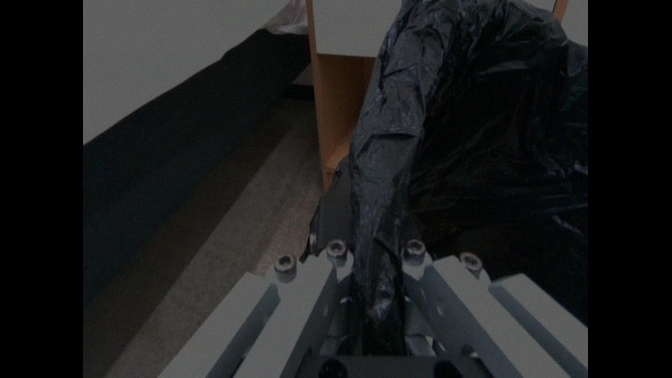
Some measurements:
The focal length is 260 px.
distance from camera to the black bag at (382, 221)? 9.8 centimeters.
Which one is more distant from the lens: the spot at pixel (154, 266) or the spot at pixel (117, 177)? The spot at pixel (154, 266).
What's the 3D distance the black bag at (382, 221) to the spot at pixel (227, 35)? 35.7 centimeters.
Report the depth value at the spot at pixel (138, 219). 35.0 centimeters.
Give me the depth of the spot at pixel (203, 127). 42.8 centimeters.
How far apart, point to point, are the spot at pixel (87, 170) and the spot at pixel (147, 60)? 12.0 centimeters.
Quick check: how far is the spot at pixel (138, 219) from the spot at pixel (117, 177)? 5.5 centimeters.
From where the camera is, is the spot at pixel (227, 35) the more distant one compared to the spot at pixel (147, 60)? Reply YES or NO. YES.
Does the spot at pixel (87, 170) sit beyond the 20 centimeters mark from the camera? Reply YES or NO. YES.
